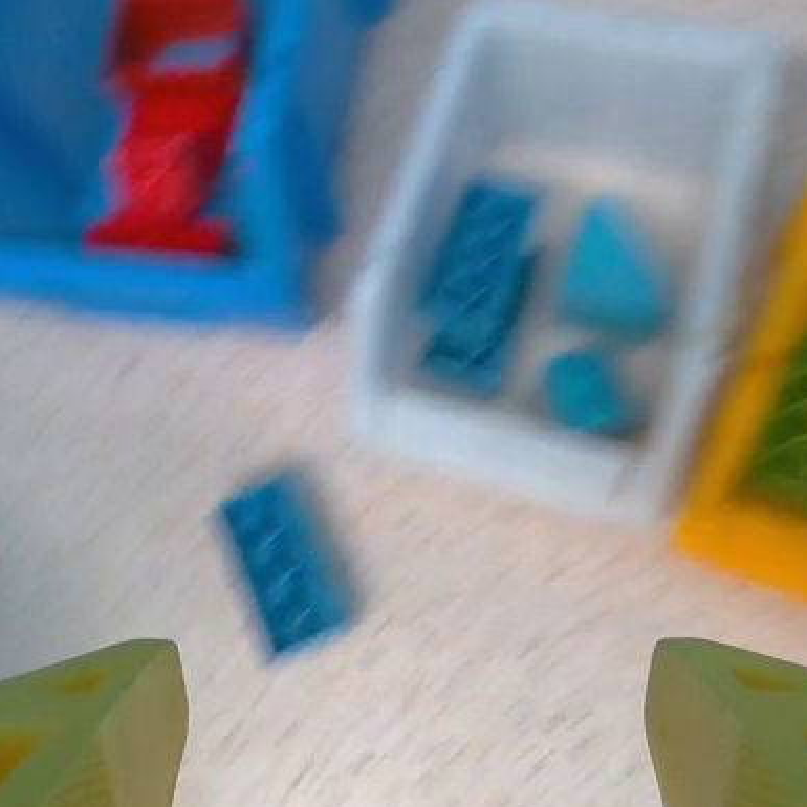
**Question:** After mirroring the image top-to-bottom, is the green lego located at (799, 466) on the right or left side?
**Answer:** Right

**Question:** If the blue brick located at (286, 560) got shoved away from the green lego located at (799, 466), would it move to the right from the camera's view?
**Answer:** No

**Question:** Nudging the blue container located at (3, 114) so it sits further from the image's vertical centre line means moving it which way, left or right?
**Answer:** Left

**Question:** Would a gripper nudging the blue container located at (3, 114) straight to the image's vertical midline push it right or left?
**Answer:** Right

